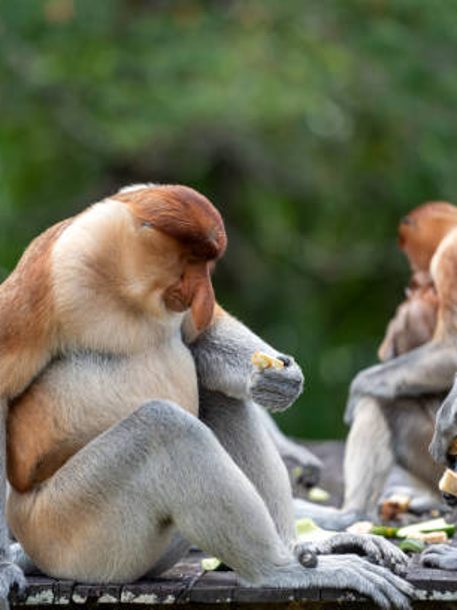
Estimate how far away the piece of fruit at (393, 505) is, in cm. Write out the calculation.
Endpoints: (379, 508), (408, 508)
Physical size ~ 14.2 cm
Size in the image = 408 - 379 = 29 px
Focal length ~ 2440 px
Distance = focal length * physical size / size in the image = 2440 * 14.2 / 29 = 1194.8 cm
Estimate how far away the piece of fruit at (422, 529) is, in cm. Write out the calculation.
Endpoints: (396, 535), (455, 524)
Physical size ~ 25.9 cm
Size in the image = sqrt((455 - 396)**2 + (535 - 524)**2) = 60 px
Distance = focal length * physical size / size in the image = 2440 * 25.9 / 60 = 1053.3 cm
